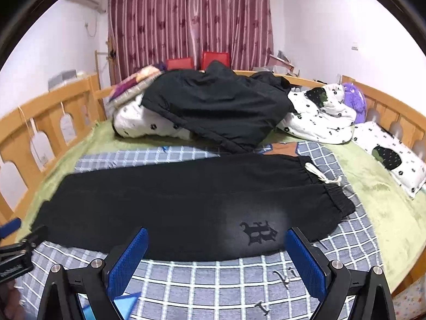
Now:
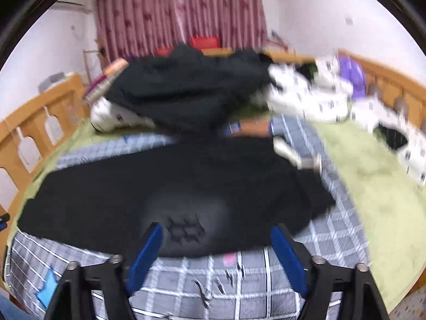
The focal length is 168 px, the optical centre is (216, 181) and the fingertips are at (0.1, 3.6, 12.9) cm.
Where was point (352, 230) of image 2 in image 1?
[366, 235]
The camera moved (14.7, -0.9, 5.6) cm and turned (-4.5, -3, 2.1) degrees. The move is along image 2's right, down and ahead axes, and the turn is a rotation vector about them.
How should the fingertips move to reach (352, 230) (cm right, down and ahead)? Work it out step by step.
Same point in image 1: (366, 235)
Lens distortion: too large to triangulate
Depth ≈ 22.1 cm
Right of the camera ≈ 24.5 cm
Down from the camera ≈ 8.9 cm
Offset = (right, down, depth) - fingertips = (24.5, 8.9, 22.1) - (0.1, 3.6, 12.9) = (24.4, 5.3, 9.2) cm
Between the fingers? no
